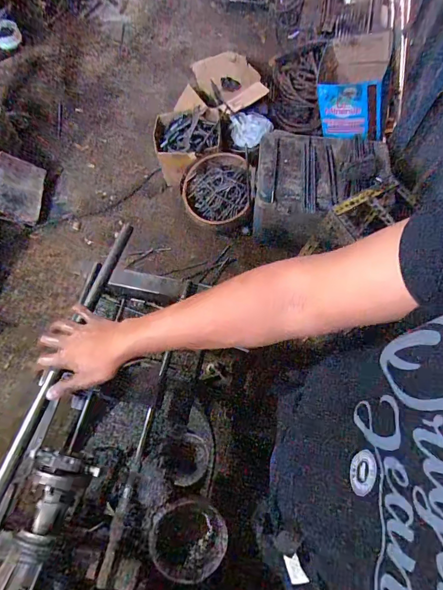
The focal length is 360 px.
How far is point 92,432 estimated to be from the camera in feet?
2.086

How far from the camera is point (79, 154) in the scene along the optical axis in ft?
5.840

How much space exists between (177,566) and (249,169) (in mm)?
1315

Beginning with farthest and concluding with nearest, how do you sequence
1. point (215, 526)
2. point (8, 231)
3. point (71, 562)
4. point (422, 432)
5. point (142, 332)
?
point (8, 231), point (215, 526), point (71, 562), point (142, 332), point (422, 432)

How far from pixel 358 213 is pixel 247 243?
0.566m

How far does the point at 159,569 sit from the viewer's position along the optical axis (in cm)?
60.6

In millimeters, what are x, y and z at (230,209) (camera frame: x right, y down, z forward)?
(37, -352, 1460)

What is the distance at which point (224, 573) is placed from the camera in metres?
0.617

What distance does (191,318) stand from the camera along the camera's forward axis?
15.90 inches

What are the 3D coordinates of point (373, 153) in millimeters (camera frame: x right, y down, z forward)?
(553, -518, 1279)

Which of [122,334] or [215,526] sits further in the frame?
[215,526]

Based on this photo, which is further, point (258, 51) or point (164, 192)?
point (258, 51)

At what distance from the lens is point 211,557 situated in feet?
2.051

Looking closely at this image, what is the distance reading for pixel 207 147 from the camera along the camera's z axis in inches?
58.89

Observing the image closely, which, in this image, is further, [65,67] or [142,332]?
[65,67]

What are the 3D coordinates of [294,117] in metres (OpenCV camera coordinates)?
(0.342, -0.832, 1.647)

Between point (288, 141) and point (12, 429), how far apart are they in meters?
1.505

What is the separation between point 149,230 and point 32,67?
4.261ft

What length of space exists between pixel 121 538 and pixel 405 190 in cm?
108.0

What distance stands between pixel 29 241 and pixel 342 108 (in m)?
1.491

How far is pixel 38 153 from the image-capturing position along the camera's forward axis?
66.85 inches

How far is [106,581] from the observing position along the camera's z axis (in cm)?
58.5

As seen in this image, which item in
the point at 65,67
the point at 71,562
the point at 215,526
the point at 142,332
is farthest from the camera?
the point at 65,67
